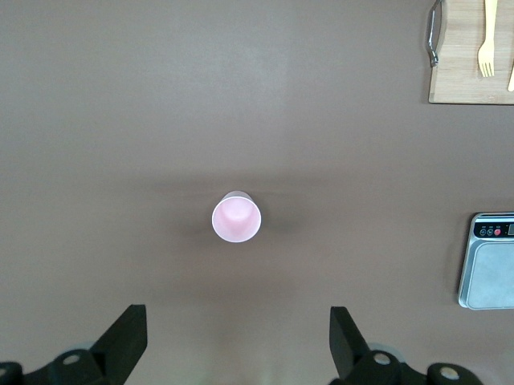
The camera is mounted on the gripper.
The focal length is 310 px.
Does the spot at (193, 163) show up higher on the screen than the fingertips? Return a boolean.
True.
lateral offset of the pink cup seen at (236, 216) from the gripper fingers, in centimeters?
3.1 cm to the left.
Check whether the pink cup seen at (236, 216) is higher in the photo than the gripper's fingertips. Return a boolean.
True.
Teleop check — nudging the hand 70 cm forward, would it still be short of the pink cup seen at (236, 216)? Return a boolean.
False
